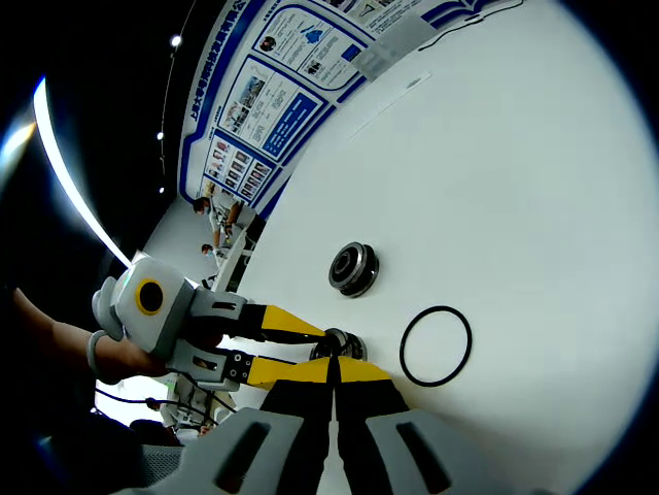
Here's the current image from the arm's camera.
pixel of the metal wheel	column 340, row 345
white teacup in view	No.
